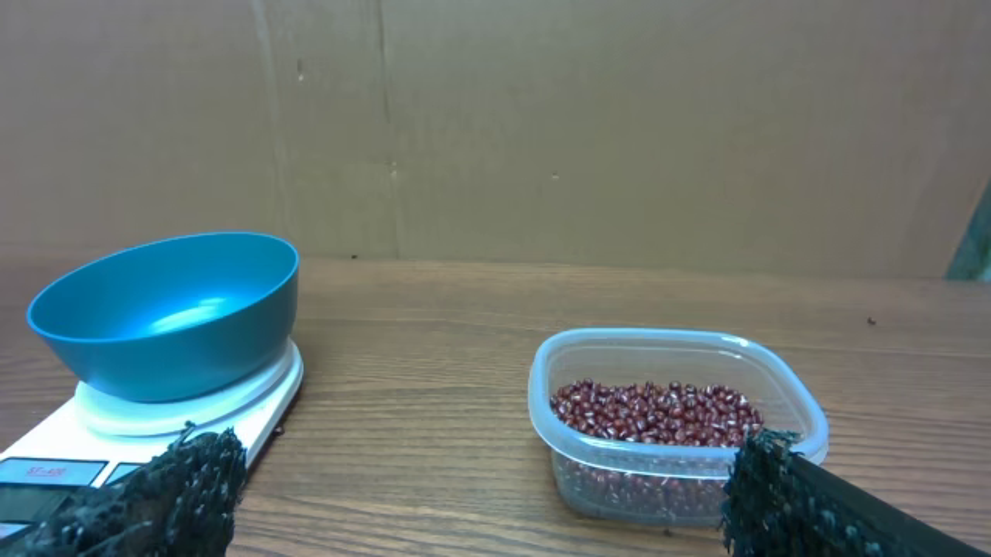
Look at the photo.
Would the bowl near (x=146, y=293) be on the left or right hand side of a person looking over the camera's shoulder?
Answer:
left
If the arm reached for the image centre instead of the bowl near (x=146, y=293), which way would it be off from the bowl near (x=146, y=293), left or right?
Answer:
right
